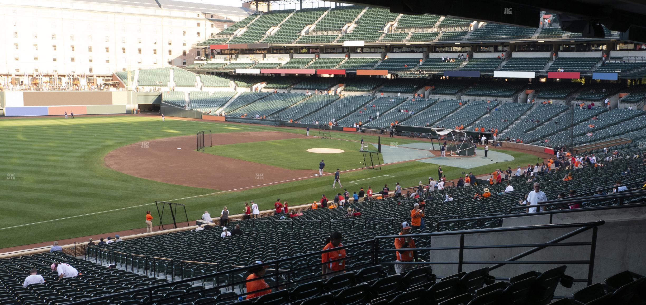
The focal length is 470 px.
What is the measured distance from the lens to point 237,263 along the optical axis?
12734 mm

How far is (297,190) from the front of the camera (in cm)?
3081

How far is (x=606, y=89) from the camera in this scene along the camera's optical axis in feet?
182

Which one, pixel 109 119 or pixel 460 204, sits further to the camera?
pixel 109 119

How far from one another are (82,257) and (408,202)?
14.4 meters

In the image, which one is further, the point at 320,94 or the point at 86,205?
the point at 320,94

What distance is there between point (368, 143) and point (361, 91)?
1049 inches

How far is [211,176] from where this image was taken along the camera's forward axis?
3466 centimetres

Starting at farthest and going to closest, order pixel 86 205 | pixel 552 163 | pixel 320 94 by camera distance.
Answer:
1. pixel 320 94
2. pixel 552 163
3. pixel 86 205

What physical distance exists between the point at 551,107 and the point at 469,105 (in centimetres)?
995

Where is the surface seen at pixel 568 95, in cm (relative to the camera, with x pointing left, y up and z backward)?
(-2984, 699, -5778)

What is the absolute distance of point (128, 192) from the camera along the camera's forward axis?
29.4 m

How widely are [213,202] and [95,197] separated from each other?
697 cm

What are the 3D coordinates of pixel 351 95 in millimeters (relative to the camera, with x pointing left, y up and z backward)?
(-4602, 9057, -75562)

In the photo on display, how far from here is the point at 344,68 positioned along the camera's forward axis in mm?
77625

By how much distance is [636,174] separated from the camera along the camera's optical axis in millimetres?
18234

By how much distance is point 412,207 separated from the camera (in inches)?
795

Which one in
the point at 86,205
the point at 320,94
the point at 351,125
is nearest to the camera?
the point at 86,205

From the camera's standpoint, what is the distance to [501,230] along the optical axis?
690 cm

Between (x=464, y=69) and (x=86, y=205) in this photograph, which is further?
(x=464, y=69)

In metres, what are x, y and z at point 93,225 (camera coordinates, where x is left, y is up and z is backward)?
(11.27, -3.56, -23.25)

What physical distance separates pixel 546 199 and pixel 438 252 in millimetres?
7936

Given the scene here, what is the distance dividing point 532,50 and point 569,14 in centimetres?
5716
